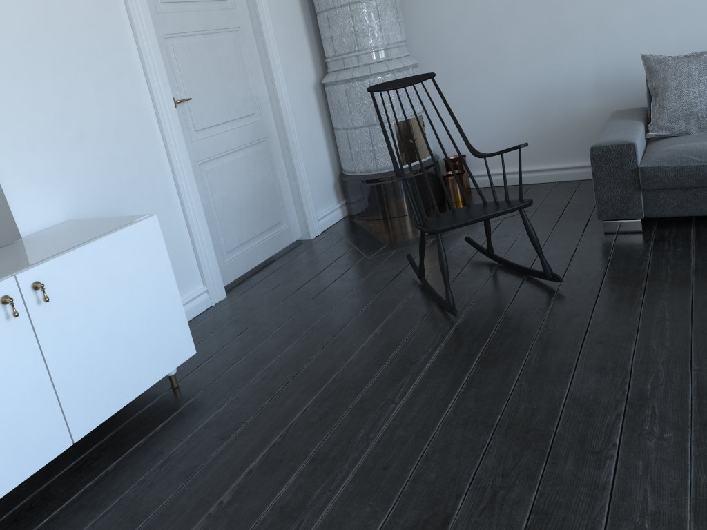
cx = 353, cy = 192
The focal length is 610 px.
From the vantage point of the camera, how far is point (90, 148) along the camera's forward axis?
2.81m

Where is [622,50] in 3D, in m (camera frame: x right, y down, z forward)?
(1.75, -0.93, 3.95)

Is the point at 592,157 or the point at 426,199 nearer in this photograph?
the point at 592,157

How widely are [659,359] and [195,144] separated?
2534 millimetres

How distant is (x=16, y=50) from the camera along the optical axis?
8.33 ft

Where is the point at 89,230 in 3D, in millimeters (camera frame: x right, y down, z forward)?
(-3437, 498, 7912)

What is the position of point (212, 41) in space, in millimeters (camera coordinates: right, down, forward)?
(-841, -903, 3640)

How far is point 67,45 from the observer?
2.74 meters

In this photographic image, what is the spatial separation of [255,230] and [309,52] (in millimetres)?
1415

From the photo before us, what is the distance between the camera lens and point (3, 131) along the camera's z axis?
8.09 feet

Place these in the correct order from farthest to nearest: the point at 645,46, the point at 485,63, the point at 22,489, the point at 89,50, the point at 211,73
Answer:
the point at 485,63
the point at 645,46
the point at 211,73
the point at 89,50
the point at 22,489

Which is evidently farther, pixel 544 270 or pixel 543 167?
pixel 543 167

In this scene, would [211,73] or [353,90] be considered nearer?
[211,73]

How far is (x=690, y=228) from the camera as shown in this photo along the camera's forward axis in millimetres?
3053

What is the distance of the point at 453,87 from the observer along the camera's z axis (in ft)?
15.0

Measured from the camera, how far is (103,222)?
808cm

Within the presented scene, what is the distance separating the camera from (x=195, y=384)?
252 centimetres

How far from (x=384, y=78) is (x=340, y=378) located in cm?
237

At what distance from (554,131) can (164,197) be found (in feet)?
8.86

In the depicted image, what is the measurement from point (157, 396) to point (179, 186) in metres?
1.14

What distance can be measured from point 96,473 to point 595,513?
5.19ft

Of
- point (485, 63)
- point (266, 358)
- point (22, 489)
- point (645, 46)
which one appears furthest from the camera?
point (485, 63)

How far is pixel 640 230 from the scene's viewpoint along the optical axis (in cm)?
312
